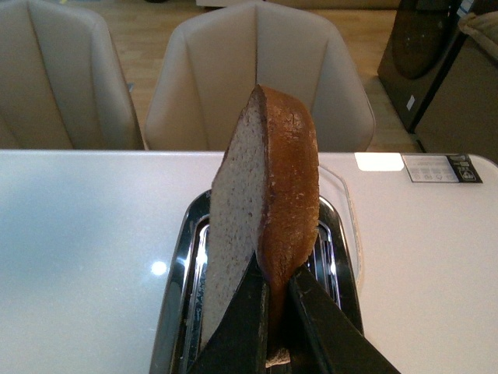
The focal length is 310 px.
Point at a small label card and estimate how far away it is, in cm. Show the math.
Pixel: (426, 167)
Endpoints: (406, 168), (474, 168)
Span in pixels = 474 − 406 = 68 px
Real span ≈ 13.3 cm
Distance from the camera = focal length × real span / span in pixels = 310 × 13.3 / 68 = 60.6 cm
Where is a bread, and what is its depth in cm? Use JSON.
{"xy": [263, 212], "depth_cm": 8.4}
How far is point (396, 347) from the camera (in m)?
0.399
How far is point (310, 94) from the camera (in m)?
0.708
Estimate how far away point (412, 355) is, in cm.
39.3
